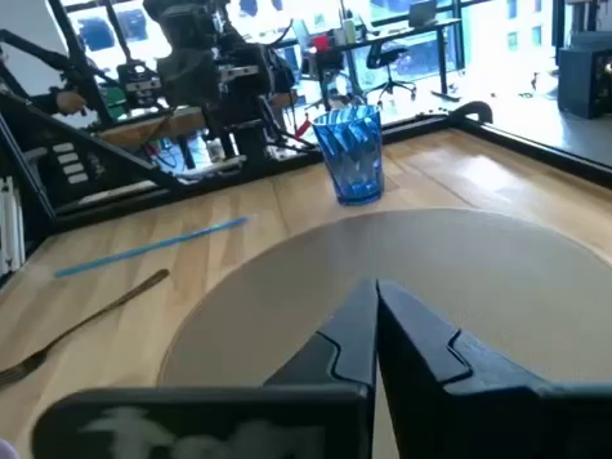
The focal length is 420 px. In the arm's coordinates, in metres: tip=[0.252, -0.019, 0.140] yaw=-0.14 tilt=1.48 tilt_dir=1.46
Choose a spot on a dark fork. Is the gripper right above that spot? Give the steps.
Dark fork: pixel (12, 374)
Spot straight below the gripper: below the picture
Error right in the picture ~ -0.347 m
Error up in the picture ~ 0.181 m
Picture right, in the arm's axes = (cos(yaw), sin(yaw)) = (cos(-0.14), sin(-0.14)) = (0.990, -0.140)
Picture up, in the arm's axes = (-sin(yaw), cos(yaw)) = (0.140, 0.990)
Move = error right * picture right + error up * picture up = -0.347 * (0.990, -0.140) + 0.181 * (0.140, 0.990) = (-0.318, 0.228) m
Goal = tip + move = (0.252, -0.019) + (-0.318, 0.228) = (-0.066, 0.209) m
Distance to move = sqrt((-0.318)**2 + 0.228**2) = 0.391 m
Lined up (within 0.02 m)? 0.391 >= 0.02, so no
